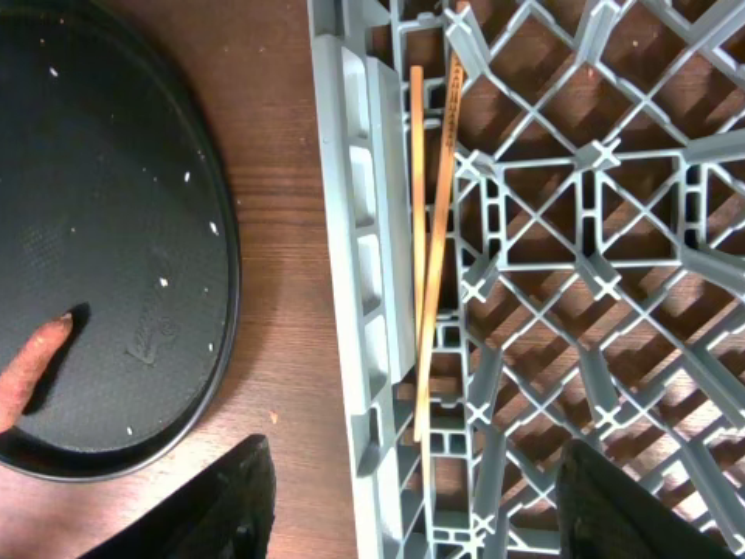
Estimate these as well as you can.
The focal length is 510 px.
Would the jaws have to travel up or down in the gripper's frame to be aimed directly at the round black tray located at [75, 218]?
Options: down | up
down
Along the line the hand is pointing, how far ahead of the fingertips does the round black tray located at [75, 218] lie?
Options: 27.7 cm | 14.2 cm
27.7 cm
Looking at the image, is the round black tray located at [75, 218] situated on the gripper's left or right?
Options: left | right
left
